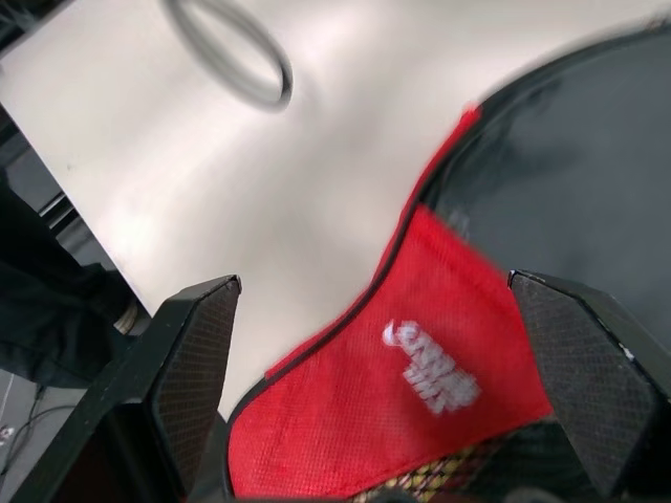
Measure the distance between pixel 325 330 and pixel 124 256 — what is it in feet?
0.46

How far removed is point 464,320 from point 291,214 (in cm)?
10.4

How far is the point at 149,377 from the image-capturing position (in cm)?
6.2

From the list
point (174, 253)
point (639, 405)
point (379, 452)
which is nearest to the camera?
point (639, 405)

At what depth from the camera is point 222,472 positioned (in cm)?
15.4

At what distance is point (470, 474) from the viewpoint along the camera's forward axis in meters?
0.14

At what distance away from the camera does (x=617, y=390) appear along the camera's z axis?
66mm

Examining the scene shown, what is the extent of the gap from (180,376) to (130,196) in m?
0.23

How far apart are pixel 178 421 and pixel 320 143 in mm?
189

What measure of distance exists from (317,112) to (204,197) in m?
0.08

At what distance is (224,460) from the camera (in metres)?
0.16

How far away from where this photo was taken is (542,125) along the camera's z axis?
17.3 centimetres

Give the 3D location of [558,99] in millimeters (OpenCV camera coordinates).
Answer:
(97, -65, 175)

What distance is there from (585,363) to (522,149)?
0.396 feet

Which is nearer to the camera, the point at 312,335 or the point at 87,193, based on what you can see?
the point at 312,335

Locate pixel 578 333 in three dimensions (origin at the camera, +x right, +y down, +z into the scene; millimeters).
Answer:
(46, 16, 77)

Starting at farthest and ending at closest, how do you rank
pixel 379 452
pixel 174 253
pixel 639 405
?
1. pixel 174 253
2. pixel 379 452
3. pixel 639 405

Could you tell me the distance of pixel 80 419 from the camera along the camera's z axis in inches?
2.26

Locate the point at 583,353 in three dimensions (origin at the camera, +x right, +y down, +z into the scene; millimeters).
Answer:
(46, 19, 75)

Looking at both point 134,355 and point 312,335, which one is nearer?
point 134,355

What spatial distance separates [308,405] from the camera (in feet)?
0.53

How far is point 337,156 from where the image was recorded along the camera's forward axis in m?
0.23

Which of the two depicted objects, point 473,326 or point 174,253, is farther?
point 174,253
